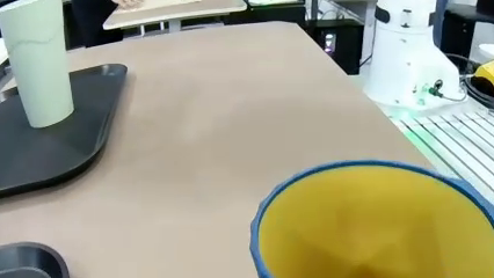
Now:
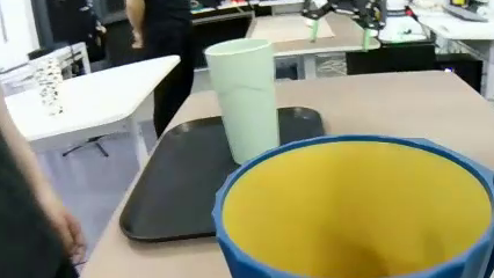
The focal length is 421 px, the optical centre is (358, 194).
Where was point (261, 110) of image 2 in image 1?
[47, 65]
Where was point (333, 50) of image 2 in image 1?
[197, 14]
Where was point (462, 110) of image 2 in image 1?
[285, 57]
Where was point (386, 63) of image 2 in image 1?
hidden
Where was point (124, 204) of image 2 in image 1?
out of view
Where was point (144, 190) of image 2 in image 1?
out of view
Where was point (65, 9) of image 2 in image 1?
out of view
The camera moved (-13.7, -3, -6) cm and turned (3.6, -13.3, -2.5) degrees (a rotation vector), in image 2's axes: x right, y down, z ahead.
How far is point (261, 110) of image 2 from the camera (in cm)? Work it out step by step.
In image 1: (47, 65)
Lens distortion: too large to triangulate
Estimated depth ~ 52.2 cm
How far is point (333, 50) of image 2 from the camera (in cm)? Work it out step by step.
In image 1: (197, 14)
Lens distortion: too large to triangulate
Estimated depth ~ 166.5 cm
